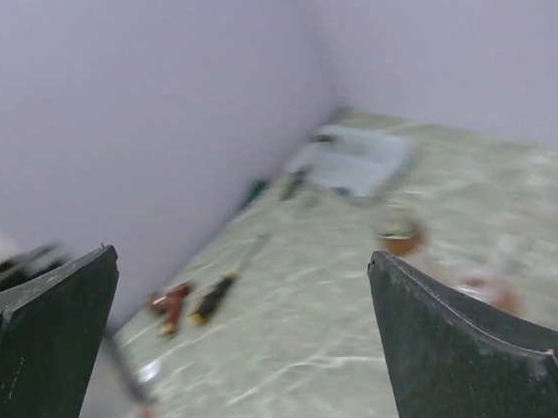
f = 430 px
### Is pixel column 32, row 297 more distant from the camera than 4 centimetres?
Yes.

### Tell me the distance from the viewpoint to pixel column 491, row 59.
Approx. 62.9 centimetres.

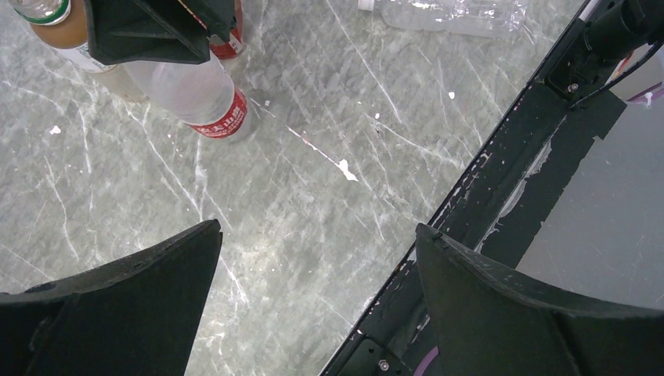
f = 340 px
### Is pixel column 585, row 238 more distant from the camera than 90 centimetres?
No.

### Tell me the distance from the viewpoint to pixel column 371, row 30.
Approx. 45.7 centimetres.

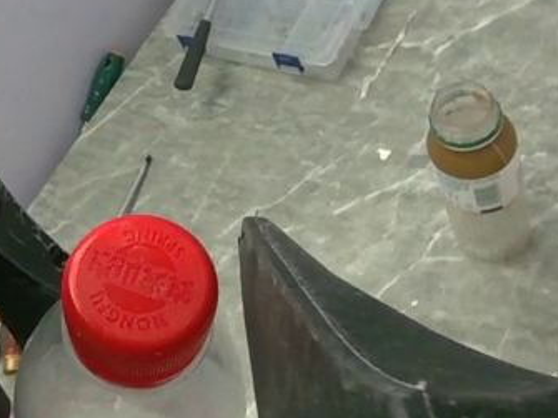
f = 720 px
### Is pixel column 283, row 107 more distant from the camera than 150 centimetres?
No.

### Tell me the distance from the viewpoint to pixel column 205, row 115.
Approx. 73.3 centimetres.

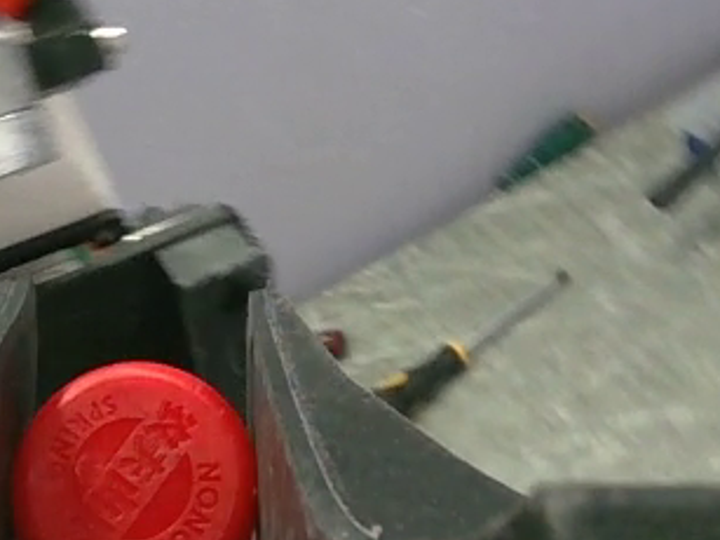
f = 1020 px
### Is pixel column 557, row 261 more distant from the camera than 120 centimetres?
No.

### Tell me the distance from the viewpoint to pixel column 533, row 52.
Approx. 81.4 centimetres.

